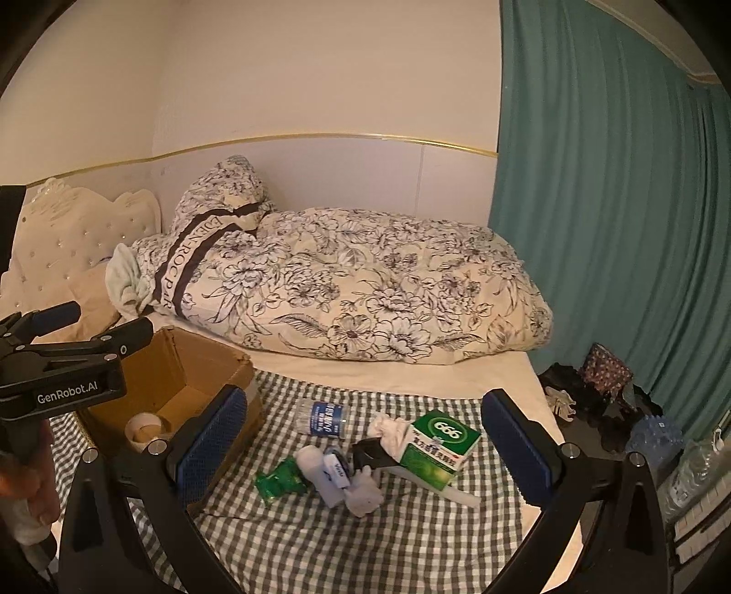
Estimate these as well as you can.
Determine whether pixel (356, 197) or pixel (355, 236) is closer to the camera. pixel (355, 236)
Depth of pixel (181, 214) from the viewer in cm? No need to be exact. 83
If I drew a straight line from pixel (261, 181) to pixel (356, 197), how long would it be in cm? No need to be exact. 44
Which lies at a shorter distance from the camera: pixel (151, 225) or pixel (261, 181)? pixel (261, 181)
